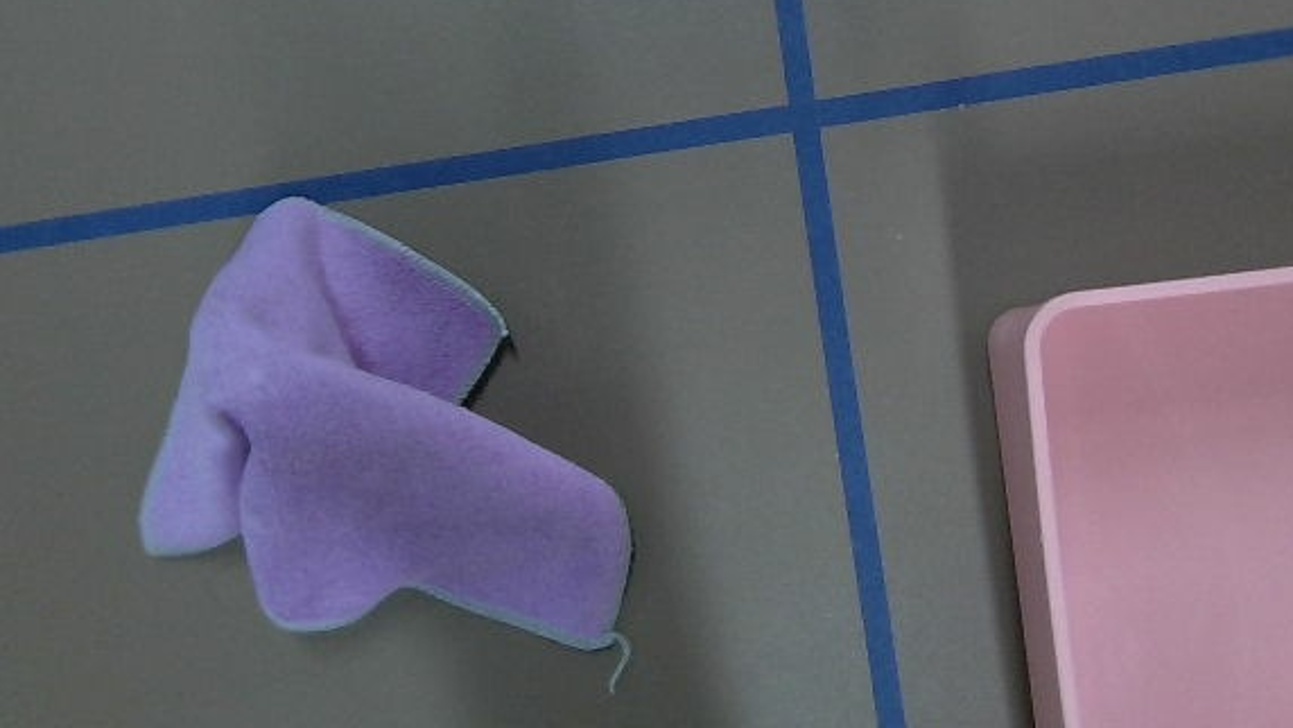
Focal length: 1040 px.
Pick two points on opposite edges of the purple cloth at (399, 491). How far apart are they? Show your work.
Real span: about 12.4 cm
Opposite edges: (366, 612), (458, 281)
Apparent span = sqrt((458 - 366)^2 + (612 - 281)^2) = 344 px
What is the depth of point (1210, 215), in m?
0.375
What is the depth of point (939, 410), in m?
0.381
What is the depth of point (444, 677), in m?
0.395
